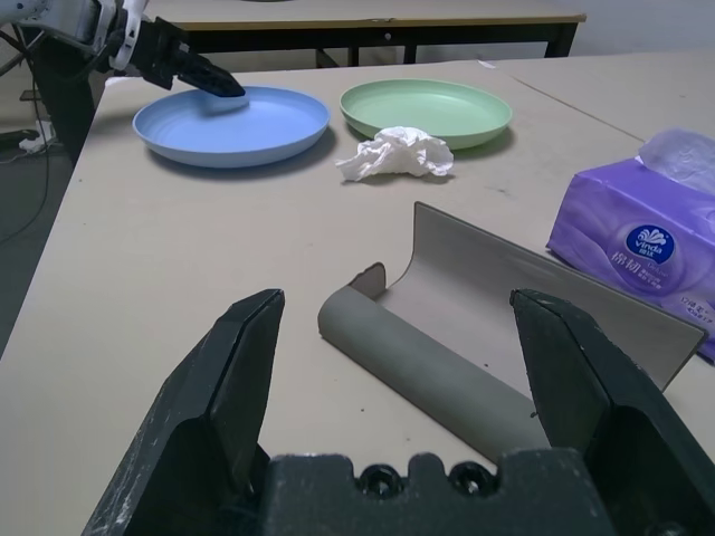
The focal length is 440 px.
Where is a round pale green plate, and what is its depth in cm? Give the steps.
Location: (458, 114)
Opposite edges: (340, 100), (508, 123)
Size in pixels = sqrt((508 - 340)^2 + (123 - 100)^2) = 170 px
Real size: about 18.8 cm
Depth = focal length * real size / size in pixels = 440 * 18.8 / 170 = 48.7 cm
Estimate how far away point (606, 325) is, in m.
0.217
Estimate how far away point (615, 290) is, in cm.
21.2
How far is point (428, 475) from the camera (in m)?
0.061
